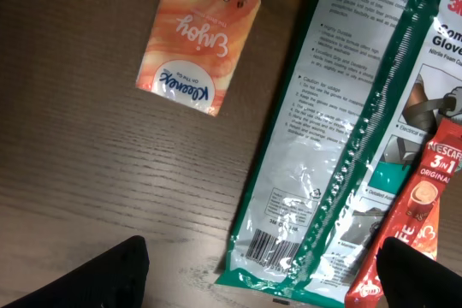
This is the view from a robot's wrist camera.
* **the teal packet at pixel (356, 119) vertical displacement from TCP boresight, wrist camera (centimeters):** up: 1.2
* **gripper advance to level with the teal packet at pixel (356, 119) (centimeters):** 10.4
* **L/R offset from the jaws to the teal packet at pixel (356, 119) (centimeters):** right: 6.4
